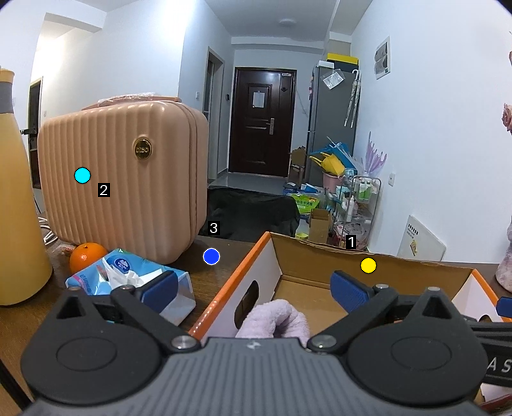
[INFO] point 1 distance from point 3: 10 in
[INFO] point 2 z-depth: 11 in
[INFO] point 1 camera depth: 12 in
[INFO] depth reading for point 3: 15 in
